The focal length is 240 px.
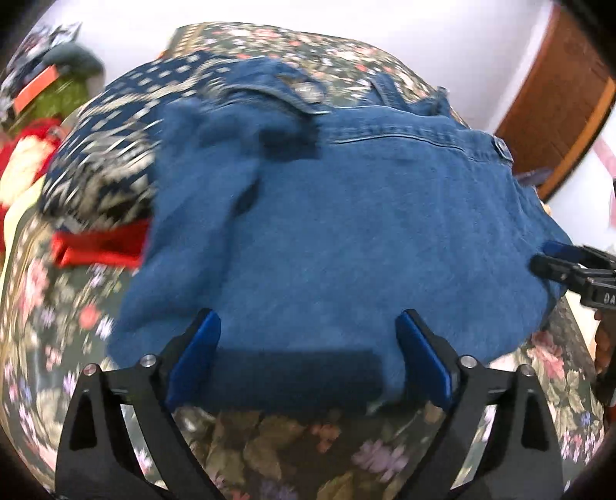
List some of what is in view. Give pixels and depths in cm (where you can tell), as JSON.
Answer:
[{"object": "denim garment", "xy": [347, 239], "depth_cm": 14.0}, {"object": "floral-covered bed", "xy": [270, 454]}, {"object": "patterned navy cloth", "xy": [116, 154], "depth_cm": 10.2}]

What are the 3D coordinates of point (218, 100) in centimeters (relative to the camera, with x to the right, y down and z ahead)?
(-6.4, -10.5, 13.5)

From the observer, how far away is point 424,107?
0.718 feet

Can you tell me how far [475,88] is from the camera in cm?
117.2

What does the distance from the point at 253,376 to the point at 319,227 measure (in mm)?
90

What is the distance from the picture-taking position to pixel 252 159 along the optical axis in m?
0.138

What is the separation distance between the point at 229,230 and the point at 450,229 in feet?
0.494

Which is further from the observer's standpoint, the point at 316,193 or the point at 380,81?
the point at 380,81

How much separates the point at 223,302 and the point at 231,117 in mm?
110

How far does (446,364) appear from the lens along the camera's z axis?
67 mm

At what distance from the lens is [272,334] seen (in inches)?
4.24

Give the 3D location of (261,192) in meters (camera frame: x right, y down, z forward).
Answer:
(-0.029, -0.035, 0.143)

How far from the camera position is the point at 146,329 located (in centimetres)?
9.2

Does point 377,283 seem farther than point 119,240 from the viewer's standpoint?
No

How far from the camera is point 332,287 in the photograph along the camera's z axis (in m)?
0.123

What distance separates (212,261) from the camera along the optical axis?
11.5 centimetres

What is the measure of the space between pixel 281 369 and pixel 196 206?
9.3 cm
